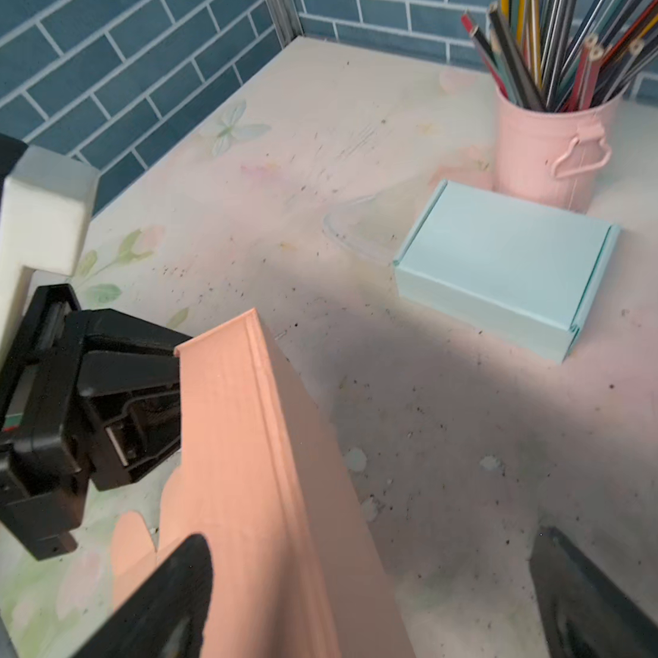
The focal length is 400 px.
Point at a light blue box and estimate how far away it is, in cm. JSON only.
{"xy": [501, 260], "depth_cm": 32.6}
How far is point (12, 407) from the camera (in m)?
0.15
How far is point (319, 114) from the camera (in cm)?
55.6
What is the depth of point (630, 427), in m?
0.29
